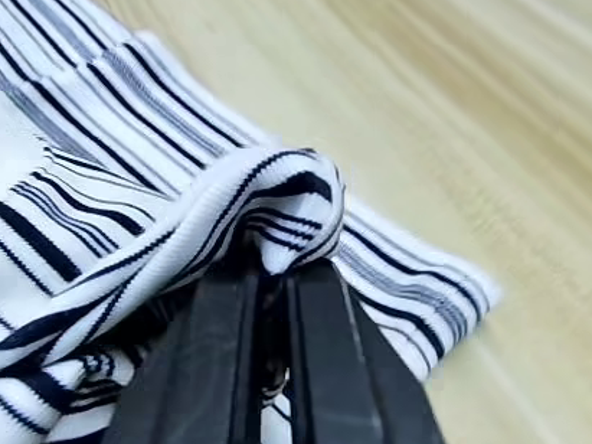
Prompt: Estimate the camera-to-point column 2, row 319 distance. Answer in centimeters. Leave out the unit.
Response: 8.7

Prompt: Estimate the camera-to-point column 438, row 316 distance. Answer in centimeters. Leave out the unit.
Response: 12.5

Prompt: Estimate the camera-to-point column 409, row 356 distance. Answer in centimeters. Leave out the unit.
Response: 11.7

